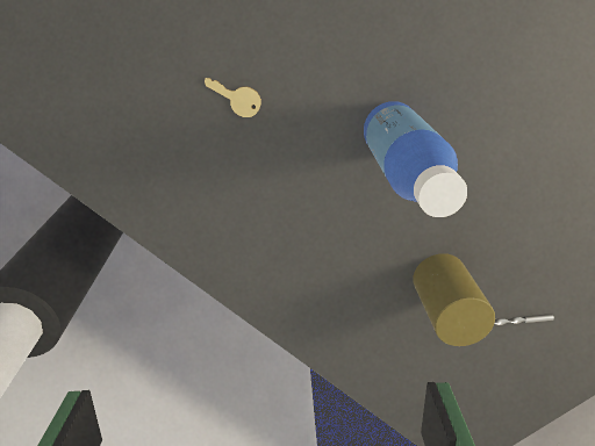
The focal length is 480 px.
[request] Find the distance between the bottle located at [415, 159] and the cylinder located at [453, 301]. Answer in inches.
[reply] roughly 6.5in
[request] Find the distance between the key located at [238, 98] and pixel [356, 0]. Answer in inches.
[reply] roughly 4.8in
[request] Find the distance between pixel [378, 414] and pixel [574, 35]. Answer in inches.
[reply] roughly 17.9in
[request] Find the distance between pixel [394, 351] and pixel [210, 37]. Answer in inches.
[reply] roughly 15.0in
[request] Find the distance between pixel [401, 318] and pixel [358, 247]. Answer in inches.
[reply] roughly 4.1in
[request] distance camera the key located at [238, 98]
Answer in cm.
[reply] Somewhere near 40.9cm.
